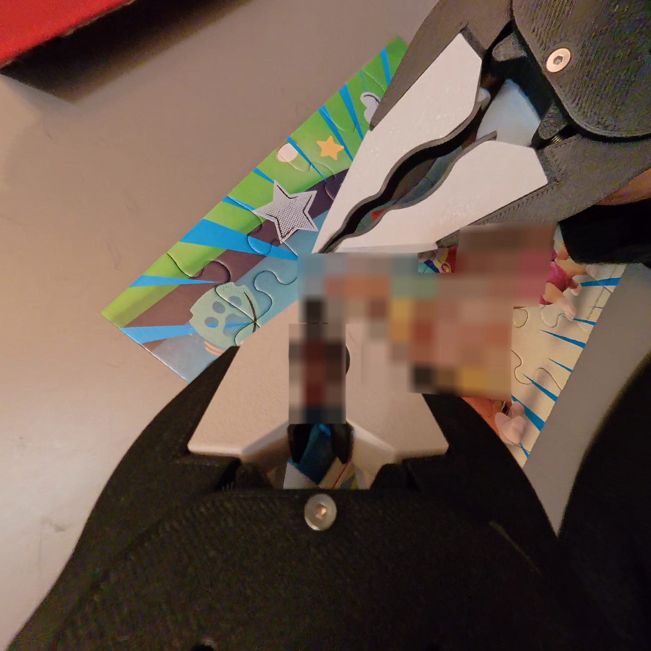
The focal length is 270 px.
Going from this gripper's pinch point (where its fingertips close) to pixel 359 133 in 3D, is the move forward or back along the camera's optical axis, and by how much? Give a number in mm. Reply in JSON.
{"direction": "forward", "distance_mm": 25}

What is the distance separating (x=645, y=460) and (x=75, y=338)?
1.066 ft

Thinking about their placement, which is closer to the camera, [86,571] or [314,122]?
[86,571]

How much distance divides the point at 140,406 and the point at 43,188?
122 mm

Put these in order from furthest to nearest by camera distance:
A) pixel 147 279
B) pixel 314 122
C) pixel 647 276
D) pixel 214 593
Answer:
pixel 647 276 → pixel 314 122 → pixel 147 279 → pixel 214 593

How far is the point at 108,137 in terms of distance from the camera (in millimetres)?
149

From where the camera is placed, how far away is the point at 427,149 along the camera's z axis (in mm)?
111

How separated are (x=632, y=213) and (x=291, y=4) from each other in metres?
0.249

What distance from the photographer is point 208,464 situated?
62 mm

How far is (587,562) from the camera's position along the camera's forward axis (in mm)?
154

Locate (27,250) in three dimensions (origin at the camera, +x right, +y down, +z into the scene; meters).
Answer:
(-0.145, -0.037, 0.133)

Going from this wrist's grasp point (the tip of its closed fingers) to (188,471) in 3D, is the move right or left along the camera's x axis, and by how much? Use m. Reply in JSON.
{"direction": "left", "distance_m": 0.030}

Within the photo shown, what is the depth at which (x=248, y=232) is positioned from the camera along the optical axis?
0.507 ft

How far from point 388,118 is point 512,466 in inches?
5.04

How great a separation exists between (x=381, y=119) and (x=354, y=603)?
5.79 inches

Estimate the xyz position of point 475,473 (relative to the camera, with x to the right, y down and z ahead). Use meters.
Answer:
(0.033, 0.033, 0.060)

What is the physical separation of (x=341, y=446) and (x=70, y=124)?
21.1cm

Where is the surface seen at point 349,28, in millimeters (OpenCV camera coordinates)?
(16, -206, 189)

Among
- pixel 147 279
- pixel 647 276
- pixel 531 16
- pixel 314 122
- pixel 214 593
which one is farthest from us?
pixel 647 276

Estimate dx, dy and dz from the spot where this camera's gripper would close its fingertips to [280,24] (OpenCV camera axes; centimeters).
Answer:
(-3.0, -18.4, 2.7)

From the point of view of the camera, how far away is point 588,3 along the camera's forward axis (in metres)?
0.080

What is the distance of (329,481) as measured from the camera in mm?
142

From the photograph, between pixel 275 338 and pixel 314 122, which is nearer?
pixel 275 338

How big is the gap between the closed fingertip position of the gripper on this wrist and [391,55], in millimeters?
186

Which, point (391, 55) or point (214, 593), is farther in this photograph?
point (391, 55)

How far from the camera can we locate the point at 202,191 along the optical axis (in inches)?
6.04

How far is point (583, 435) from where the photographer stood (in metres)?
0.173
